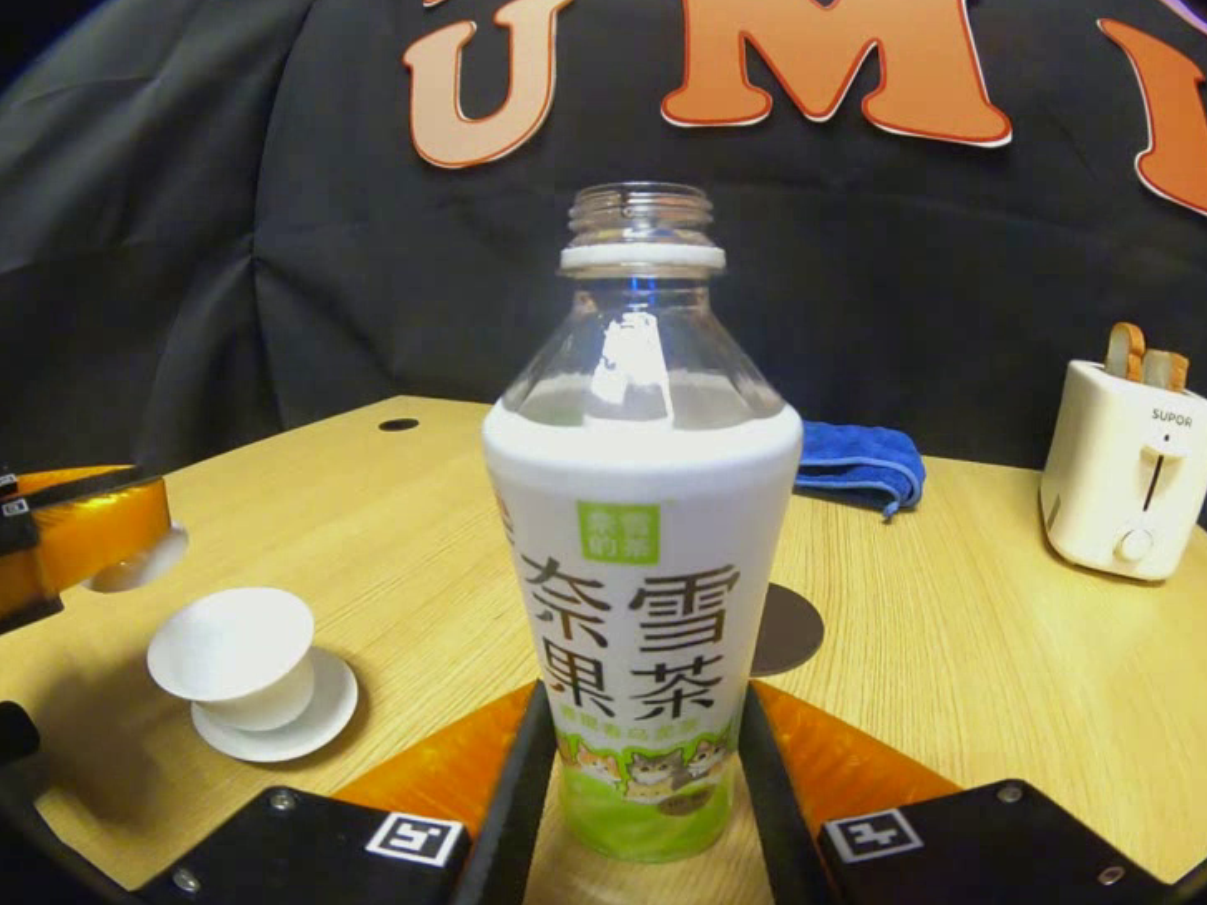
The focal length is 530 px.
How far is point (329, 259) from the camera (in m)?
0.648
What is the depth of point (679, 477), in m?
0.075
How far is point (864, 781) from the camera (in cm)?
8.3
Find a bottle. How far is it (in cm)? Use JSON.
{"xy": [645, 435], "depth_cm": 7.6}
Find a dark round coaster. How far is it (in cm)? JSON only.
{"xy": [792, 626], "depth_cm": 28.5}
